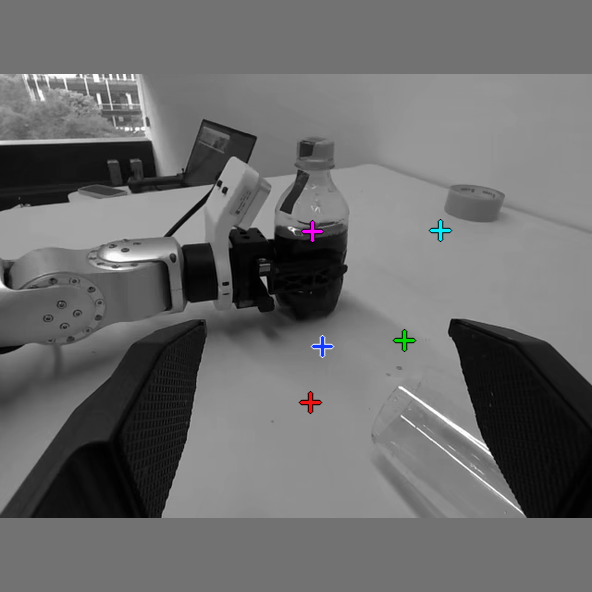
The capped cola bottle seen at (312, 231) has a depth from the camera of 302 millimetres.
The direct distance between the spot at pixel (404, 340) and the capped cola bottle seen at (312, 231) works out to 129 millimetres.
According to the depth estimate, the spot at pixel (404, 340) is 329 millimetres from the camera.
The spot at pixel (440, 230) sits 561 millimetres from the camera.
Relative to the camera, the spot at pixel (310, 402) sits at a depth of 266 millimetres.
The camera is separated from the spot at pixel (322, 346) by 319 millimetres.
